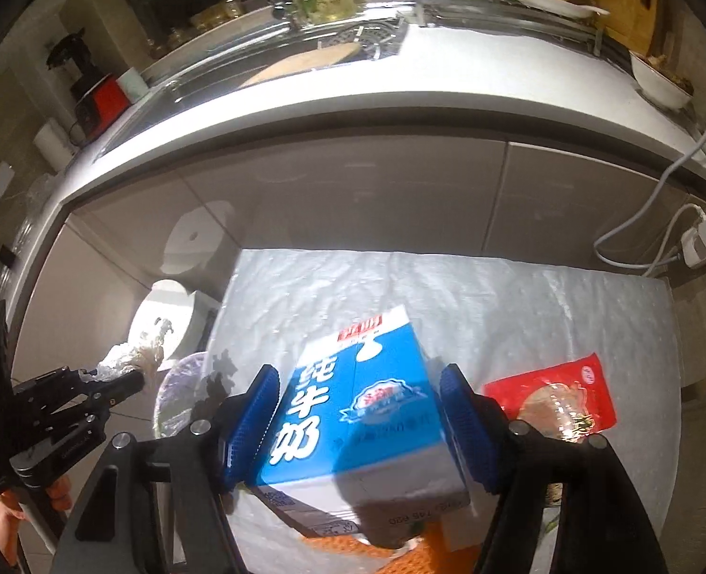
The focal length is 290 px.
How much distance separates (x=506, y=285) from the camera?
274 millimetres

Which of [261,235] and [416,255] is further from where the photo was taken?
[261,235]

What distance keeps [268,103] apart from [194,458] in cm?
32.4

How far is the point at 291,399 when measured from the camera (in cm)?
11.3

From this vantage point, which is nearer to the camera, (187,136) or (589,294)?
(589,294)

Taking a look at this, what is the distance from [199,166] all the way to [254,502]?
43.1 centimetres

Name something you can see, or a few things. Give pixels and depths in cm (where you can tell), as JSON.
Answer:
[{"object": "red snack wrapper", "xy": [554, 401], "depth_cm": 18.7}, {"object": "blue milk carton", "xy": [360, 410]}, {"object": "orange mesh", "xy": [384, 571]}]

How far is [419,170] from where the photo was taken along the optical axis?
1.019 feet

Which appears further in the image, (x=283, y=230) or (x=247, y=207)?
(x=283, y=230)

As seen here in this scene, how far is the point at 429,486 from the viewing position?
6.6 cm

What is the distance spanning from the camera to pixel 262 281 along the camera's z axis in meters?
0.34

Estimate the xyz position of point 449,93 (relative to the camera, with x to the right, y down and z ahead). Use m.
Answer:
(0.086, -0.175, 0.211)

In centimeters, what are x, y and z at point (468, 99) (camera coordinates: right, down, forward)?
(10.3, -17.1, 21.1)

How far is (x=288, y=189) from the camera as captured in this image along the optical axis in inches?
15.03

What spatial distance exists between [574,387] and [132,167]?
0.64 metres

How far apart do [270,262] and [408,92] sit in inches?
9.83

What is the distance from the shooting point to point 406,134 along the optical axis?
270 mm

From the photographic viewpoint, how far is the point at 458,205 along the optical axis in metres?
0.34
